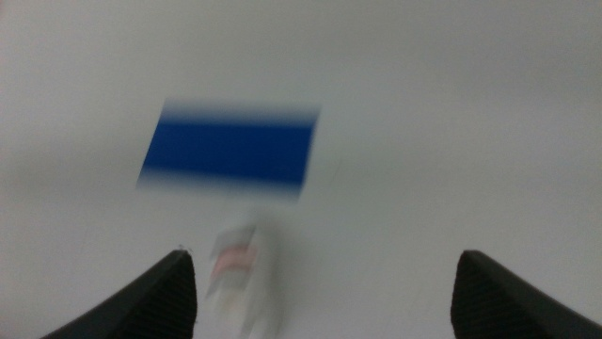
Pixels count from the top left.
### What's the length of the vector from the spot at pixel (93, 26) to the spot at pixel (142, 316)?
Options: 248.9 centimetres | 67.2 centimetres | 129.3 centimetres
67.2 centimetres

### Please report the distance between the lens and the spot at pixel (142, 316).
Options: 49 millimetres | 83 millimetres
83 millimetres

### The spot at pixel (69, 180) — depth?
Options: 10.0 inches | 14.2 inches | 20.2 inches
20.2 inches

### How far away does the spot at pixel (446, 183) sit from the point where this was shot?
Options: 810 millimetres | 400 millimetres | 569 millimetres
400 millimetres

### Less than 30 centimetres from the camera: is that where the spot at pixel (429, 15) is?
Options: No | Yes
No

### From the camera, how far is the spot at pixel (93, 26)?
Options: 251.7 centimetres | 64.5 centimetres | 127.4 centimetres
64.5 centimetres

